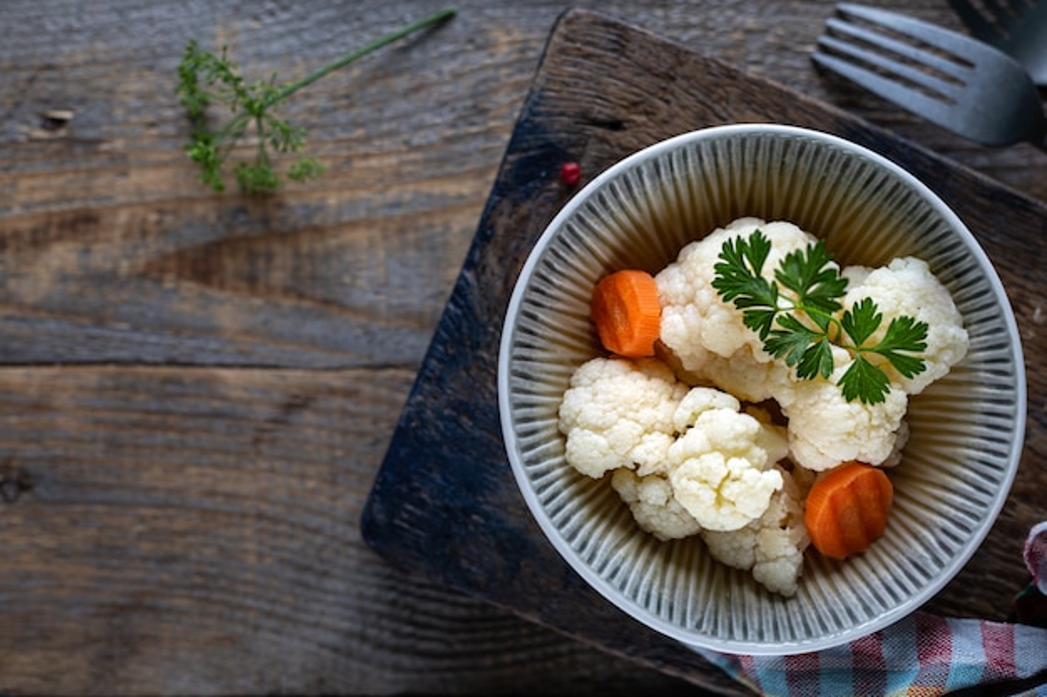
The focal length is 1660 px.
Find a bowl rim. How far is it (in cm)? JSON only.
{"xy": [617, 594], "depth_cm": 48.1}
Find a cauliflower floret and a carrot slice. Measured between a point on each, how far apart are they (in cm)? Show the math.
Cauliflower floret: pixel (704, 306), depth ≈ 48.4 cm
Carrot slice: pixel (848, 508), depth ≈ 48.4 cm
Difference in the image plane ≈ 7.2 cm
Depth difference = 48.4 - 48.4 = 0.0 cm
Total distance = √(difference in the image plane² + depth difference²) = √(7.2² + 0.0²) = 7.2 cm
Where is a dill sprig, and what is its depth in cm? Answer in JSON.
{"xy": [253, 112], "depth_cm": 60.5}
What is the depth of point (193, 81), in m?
0.614
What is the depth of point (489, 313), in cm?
55.1
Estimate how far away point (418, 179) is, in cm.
62.4
